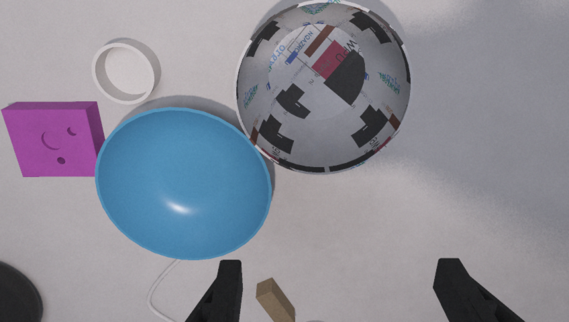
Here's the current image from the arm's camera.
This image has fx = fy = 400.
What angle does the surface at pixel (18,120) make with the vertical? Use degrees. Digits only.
90
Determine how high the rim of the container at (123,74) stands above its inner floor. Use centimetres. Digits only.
2
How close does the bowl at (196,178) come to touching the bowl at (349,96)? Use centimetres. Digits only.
1
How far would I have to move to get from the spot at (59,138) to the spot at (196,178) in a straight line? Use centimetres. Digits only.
14
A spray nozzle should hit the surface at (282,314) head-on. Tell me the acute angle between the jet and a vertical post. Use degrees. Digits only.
1
